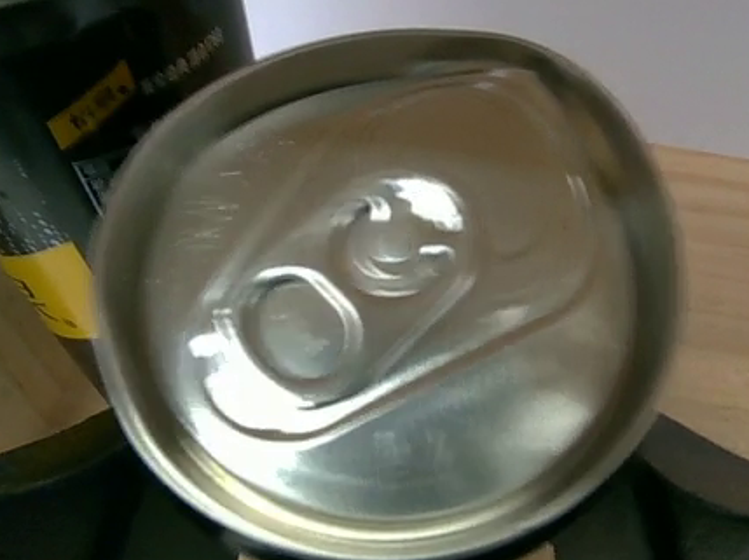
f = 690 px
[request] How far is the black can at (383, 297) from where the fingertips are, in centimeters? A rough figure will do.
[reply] 7 cm
